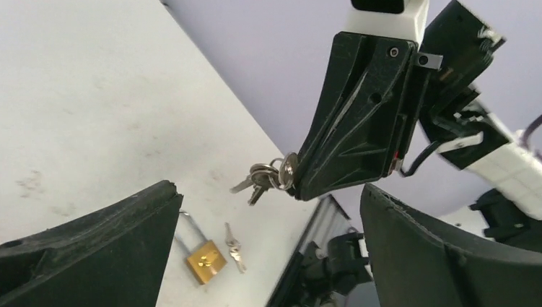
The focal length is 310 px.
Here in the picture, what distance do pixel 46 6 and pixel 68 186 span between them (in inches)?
13.33

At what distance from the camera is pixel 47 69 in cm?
46.8

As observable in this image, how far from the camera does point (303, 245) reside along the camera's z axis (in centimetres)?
68.0

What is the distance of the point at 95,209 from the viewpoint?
411 mm

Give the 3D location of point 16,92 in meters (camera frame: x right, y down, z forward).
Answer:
(-0.339, -0.082, 0.419)

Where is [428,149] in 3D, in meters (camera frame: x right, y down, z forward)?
(0.159, -0.004, 0.311)

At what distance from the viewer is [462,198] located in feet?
2.39

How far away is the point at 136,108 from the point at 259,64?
371mm

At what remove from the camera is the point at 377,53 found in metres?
0.20

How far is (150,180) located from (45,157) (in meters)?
0.14

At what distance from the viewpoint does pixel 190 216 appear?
507 mm

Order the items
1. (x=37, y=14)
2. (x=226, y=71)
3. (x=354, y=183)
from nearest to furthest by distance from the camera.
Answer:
(x=354, y=183)
(x=37, y=14)
(x=226, y=71)

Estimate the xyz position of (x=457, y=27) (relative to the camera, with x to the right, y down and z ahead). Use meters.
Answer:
(0.151, -0.102, 0.247)

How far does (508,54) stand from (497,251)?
2.475 feet

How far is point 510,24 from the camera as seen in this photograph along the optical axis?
617 millimetres

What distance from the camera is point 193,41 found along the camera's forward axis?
0.81 meters

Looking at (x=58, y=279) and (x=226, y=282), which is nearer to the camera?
(x=58, y=279)

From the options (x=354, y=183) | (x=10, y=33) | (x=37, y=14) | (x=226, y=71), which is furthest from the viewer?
(x=226, y=71)

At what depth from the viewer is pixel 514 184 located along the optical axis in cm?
35.9

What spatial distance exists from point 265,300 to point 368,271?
179mm

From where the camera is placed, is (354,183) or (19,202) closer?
(354,183)

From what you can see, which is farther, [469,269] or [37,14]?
[37,14]

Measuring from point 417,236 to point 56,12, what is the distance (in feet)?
2.18
